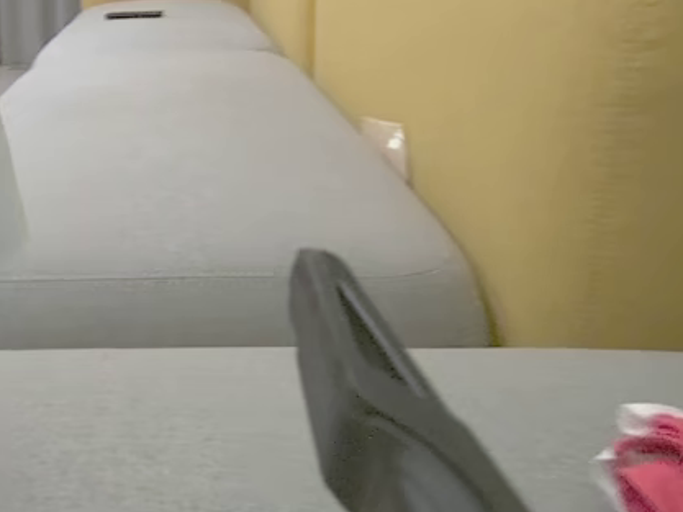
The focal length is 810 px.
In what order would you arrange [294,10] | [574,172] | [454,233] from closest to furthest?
[574,172] < [454,233] < [294,10]

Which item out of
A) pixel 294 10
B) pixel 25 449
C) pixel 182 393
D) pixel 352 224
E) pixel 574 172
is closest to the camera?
pixel 25 449

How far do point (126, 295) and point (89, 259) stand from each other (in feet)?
0.150

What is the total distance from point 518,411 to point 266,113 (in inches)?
28.26

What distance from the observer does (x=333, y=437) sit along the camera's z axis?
0.295 feet

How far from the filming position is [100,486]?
0.321 m

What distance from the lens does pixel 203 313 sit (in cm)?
64.1

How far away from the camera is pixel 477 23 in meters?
0.788

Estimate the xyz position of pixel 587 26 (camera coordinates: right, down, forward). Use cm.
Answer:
(16.3, -15.9, 61.0)

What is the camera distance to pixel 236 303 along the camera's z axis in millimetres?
648

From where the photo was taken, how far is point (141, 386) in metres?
0.405

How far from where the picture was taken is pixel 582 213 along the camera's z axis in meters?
0.639

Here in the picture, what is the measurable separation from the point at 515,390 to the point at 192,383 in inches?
6.40

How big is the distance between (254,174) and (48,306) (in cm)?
27.3

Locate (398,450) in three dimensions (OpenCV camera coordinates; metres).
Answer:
(0.005, 0.018, 0.082)

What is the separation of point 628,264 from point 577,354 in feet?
0.480

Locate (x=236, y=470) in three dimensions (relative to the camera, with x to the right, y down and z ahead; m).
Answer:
(-0.044, 0.090, 0.345)

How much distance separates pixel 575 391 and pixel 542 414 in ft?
0.118

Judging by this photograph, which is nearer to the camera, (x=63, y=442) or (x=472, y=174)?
(x=63, y=442)

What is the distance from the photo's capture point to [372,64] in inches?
45.73

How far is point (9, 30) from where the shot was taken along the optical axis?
136.52 inches

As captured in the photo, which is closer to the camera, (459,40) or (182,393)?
(182,393)
